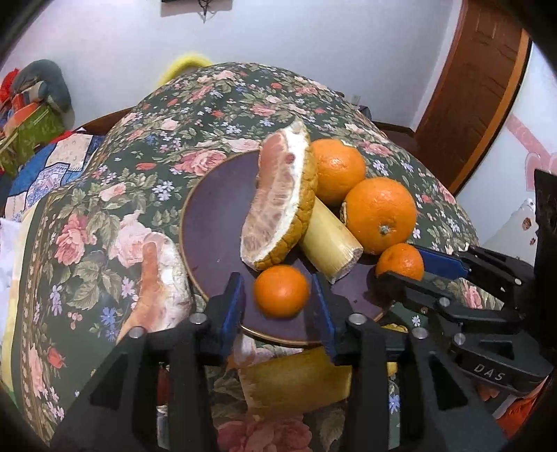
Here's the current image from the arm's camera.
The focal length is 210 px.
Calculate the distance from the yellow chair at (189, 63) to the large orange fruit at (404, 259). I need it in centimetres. 140.0 centimetres.
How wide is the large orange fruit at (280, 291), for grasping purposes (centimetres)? 3.3 centimetres.
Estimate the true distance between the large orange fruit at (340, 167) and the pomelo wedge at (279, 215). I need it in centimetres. 7.2 centimetres.
